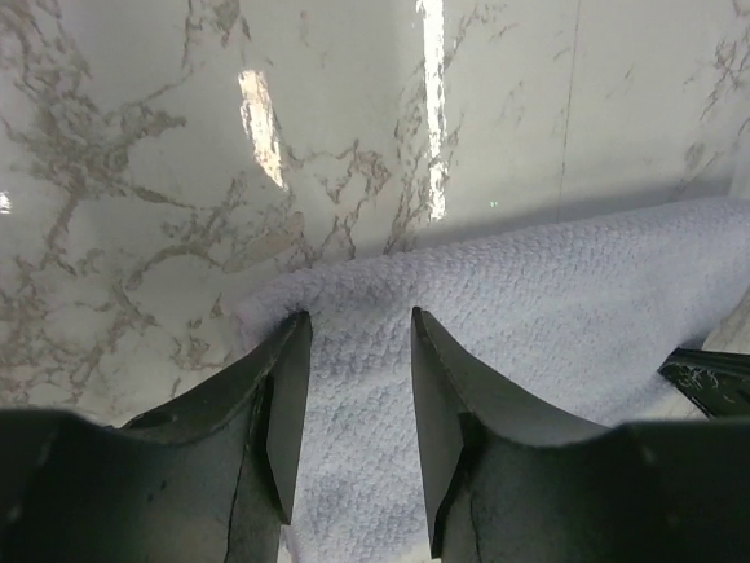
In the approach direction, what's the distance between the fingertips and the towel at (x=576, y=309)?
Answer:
30 mm
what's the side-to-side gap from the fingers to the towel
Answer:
right 85 mm
